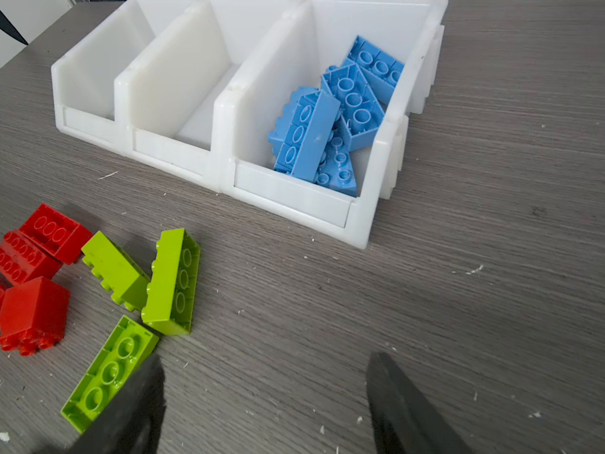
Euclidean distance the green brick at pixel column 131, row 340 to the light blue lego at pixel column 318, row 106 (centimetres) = 20.2
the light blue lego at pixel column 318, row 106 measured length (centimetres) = 6.3
